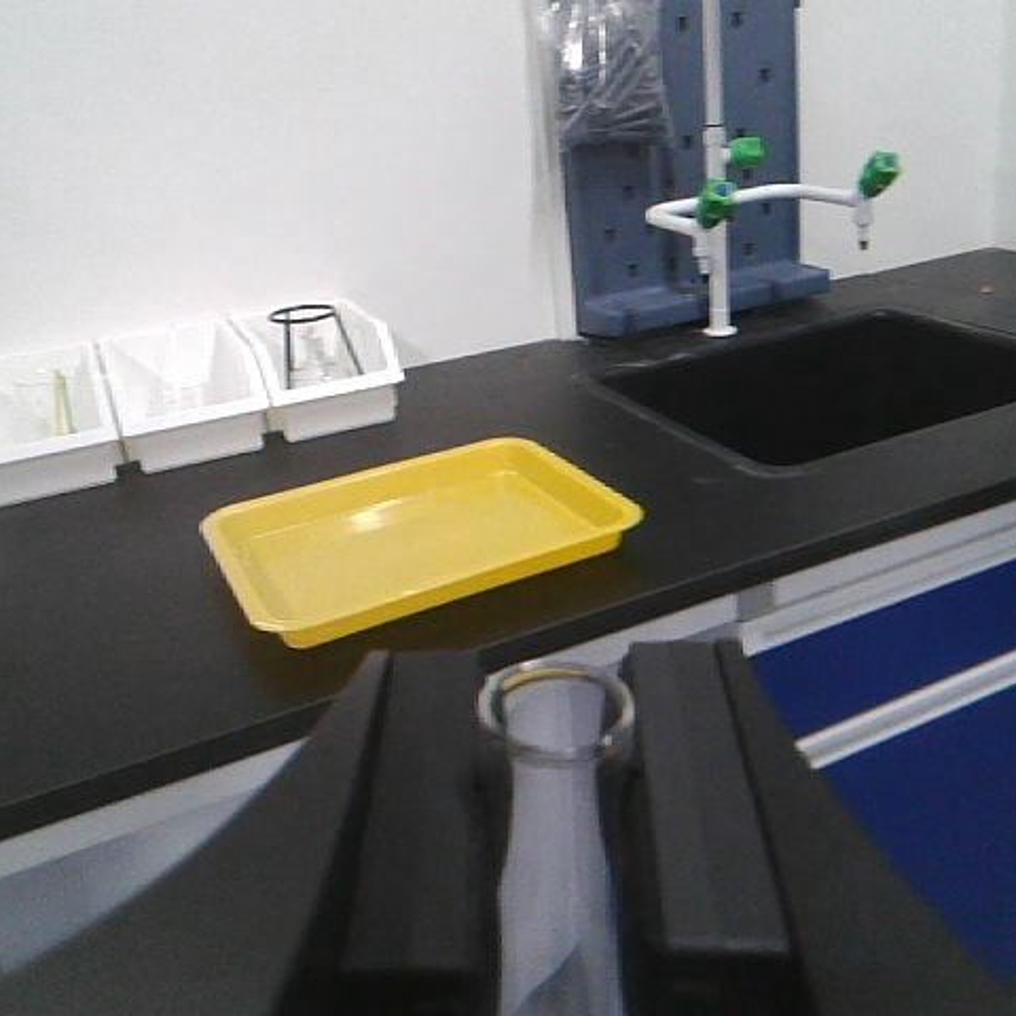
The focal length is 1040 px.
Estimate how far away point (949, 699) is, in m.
1.047
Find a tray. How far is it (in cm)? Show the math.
Location: (343, 555)
Endpoints: (233, 587), (585, 474)
Span in the image = √((585 − 233)² + (587 − 474)²) = 370 px
Actual span ≈ 32.6 cm
Depth = focal length × actual span ÷ span in the image = 1040 × 32.6 ÷ 370 = 91.6 cm
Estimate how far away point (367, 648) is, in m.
0.763
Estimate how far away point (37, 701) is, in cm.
74.0
